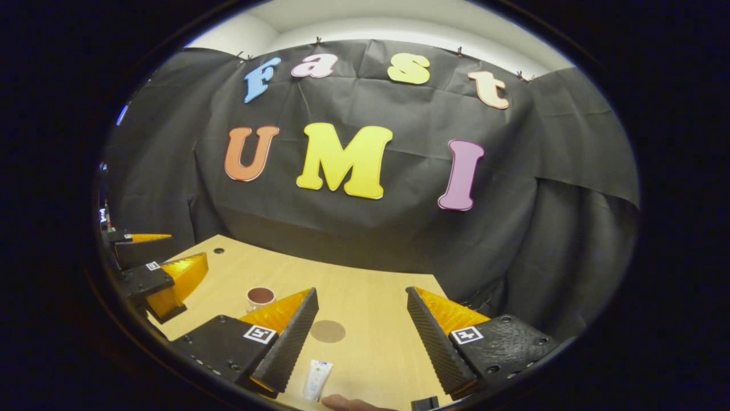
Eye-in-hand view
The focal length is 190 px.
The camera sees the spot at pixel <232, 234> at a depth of 79.4 centimeters.
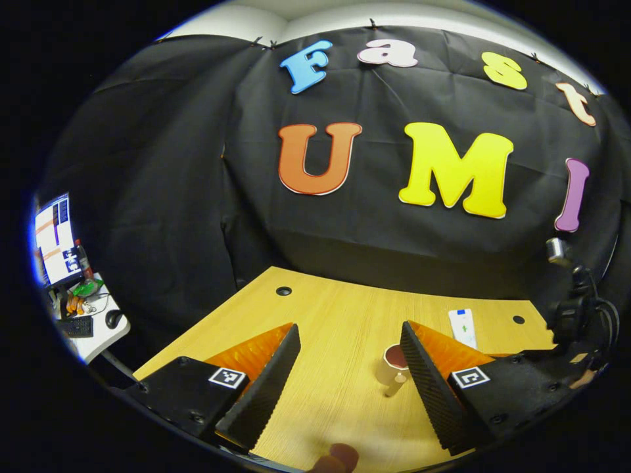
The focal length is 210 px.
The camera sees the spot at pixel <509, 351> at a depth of 28.6 centimeters.
